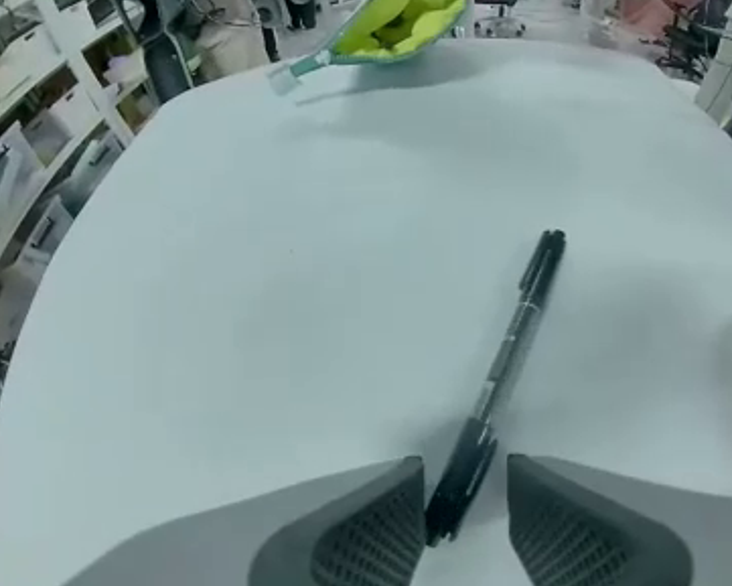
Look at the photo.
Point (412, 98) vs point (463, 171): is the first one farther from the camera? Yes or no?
Yes.

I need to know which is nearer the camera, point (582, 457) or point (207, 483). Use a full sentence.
Weighing point (582, 457) against point (207, 483) for camera distance, the nearer is point (582, 457).

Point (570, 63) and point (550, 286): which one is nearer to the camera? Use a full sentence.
In this photo, of point (570, 63) and point (550, 286), the one closer to the camera is point (550, 286).

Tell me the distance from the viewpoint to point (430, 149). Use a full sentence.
Point (430, 149) appears at a camera distance of 8 inches.

